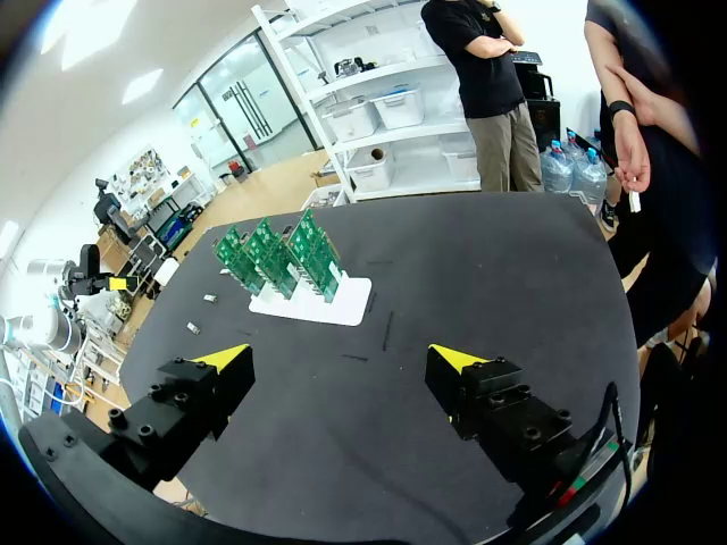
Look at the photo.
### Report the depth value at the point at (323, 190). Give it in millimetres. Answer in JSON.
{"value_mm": 1865}

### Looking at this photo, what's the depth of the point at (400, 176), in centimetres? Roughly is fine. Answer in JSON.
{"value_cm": 161}

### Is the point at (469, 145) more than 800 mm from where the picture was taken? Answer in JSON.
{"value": true}

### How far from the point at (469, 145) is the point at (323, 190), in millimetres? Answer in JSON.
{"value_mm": 1163}

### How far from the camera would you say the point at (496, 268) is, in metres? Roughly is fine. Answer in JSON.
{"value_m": 0.29}

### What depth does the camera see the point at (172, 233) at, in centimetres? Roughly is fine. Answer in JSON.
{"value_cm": 290}

